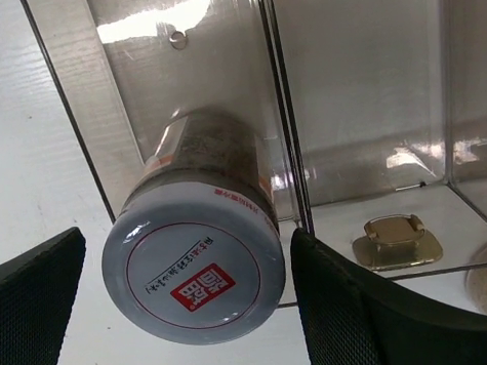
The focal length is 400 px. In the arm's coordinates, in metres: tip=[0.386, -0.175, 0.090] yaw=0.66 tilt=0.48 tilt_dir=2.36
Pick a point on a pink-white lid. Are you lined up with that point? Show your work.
Pink-white lid: at (194, 262)
Where the gripper would land: (184, 233)
Gap right in the image ≈ 0.006 m
Gap up in the image ≈ 0.001 m
Image right, in the arm's axes = (cos(yaw), sin(yaw)) = (cos(0.66), sin(0.66)) = (0.790, 0.613)
Image up, in the arm's axes = (-sin(yaw), cos(yaw)) = (-0.613, 0.790)
Move = gap right × image right + gap up × image up = 0.006 × (0.790, 0.613) + 0.001 × (-0.613, 0.790) = (0.004, 0.004) m
New position = tip + move = (0.386, -0.175) + (0.004, 0.004) = (0.390, -0.171) m
Distance to move = √(0.004² + 0.004²) = 0.006 m
Lined up (within 0.02 m)? 0.006 < 0.02, so yes
